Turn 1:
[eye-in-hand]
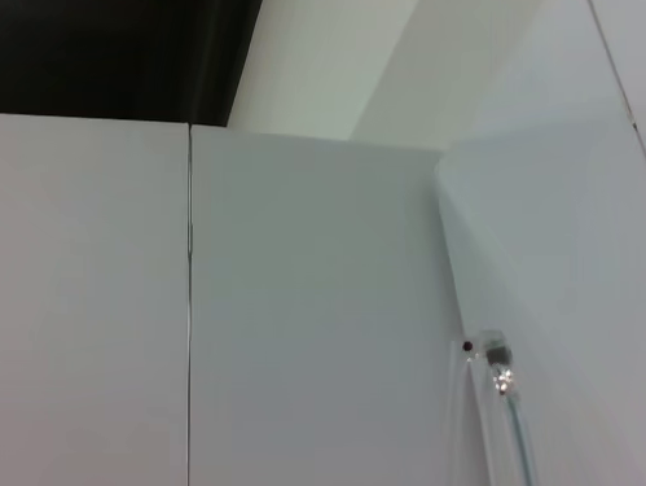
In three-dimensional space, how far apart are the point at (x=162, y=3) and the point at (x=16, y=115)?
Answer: 90.4in.
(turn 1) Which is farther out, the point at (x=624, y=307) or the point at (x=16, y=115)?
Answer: The point at (x=16, y=115).
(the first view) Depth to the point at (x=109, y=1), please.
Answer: 125.0in.
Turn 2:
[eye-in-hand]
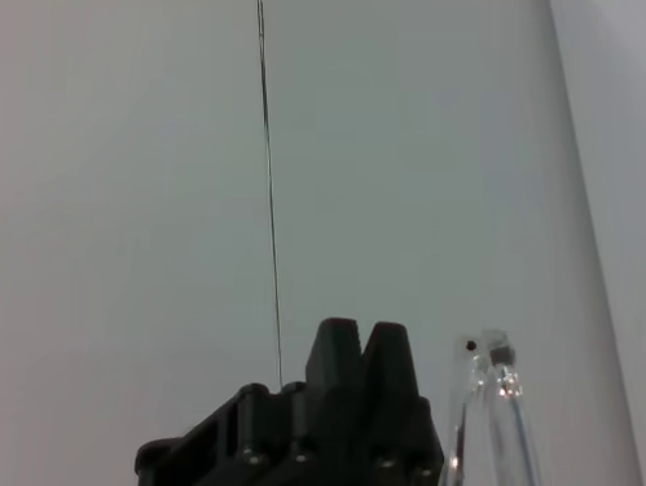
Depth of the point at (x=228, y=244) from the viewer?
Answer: 32.9in.
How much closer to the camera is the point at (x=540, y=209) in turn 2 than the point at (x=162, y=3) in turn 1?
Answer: 90.2in.
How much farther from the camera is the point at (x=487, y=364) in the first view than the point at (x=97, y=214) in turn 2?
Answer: 5.2in.
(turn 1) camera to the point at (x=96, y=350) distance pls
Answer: 35.8in.
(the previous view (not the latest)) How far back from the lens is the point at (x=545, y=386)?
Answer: 32.7in.
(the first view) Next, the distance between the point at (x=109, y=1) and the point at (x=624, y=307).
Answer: 114.2in.
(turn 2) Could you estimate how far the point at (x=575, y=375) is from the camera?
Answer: 32.7in.
